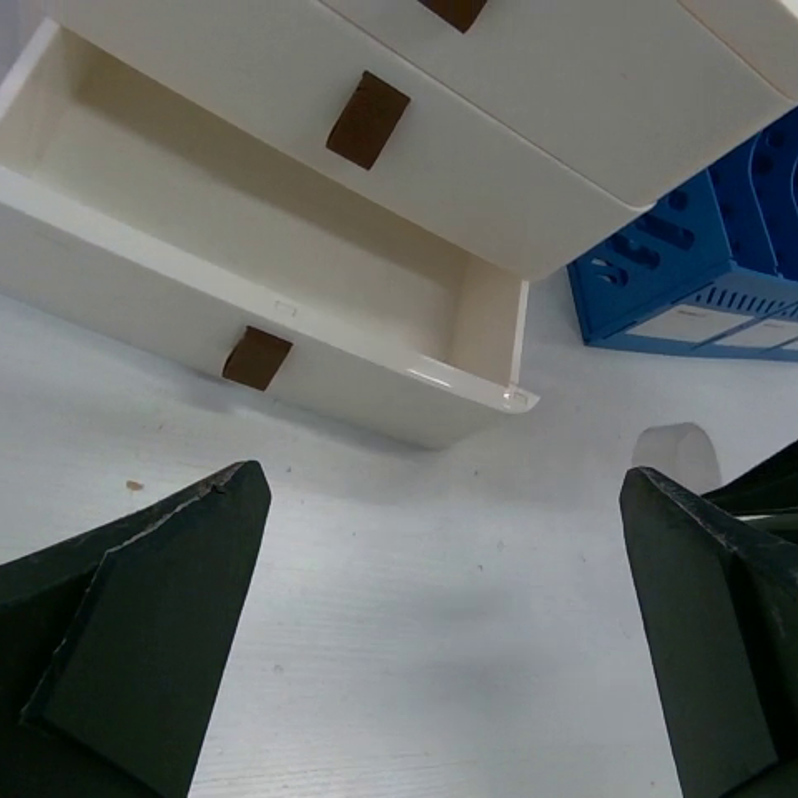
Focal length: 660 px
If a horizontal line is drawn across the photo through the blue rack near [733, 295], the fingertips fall below it.
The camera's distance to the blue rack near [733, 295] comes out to 42 cm.
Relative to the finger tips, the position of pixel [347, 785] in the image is lower.
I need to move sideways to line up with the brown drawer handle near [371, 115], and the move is 3 cm left.
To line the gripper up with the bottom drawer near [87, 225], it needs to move 13 cm left.
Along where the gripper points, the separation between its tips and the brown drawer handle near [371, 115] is 17 cm.
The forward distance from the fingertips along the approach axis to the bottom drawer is 12 cm.
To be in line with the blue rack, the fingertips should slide 18 cm right.
